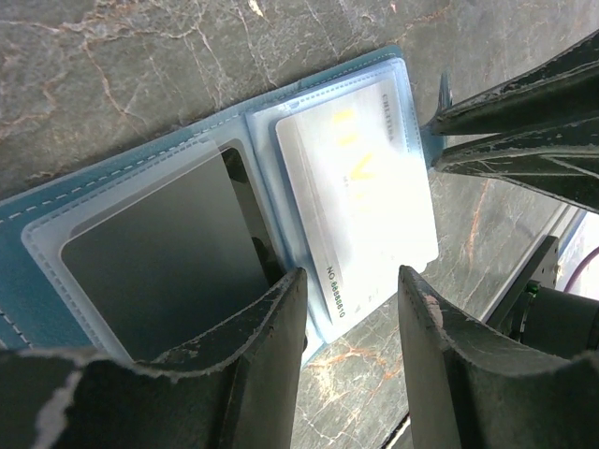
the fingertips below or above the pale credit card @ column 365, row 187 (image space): below
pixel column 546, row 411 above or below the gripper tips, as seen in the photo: below
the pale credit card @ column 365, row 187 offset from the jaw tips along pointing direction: 1.2 in
